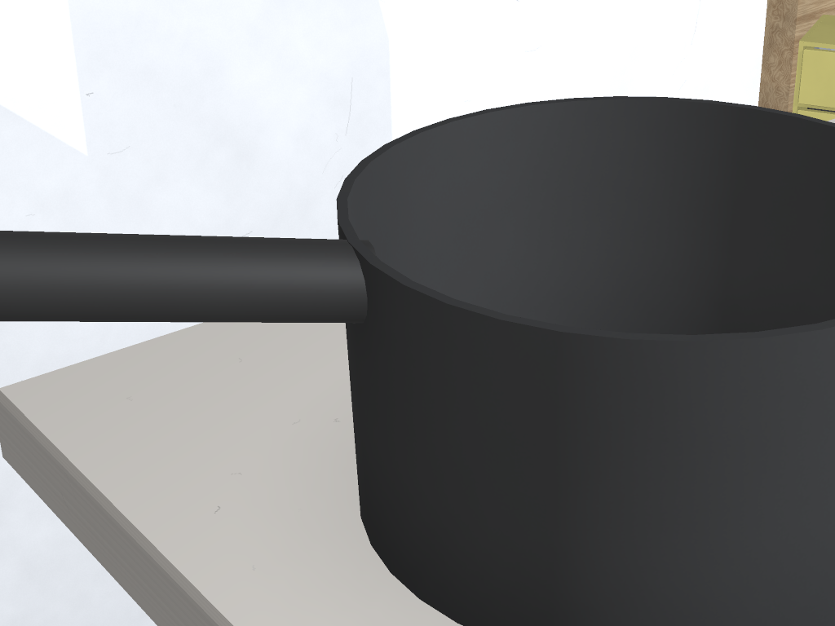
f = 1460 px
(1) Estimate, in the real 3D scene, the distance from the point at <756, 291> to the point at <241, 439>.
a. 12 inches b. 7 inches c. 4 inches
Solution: b. 7 inches
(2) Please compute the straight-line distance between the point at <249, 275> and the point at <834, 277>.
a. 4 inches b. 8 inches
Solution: b. 8 inches
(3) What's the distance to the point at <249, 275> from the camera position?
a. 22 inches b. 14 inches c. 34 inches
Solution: b. 14 inches
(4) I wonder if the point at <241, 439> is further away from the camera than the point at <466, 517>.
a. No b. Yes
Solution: b. Yes
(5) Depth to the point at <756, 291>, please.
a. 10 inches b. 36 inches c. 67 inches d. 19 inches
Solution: d. 19 inches
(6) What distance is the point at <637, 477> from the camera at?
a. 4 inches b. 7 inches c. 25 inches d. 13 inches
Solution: d. 13 inches
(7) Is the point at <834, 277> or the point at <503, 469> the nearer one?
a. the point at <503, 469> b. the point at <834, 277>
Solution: a. the point at <503, 469>
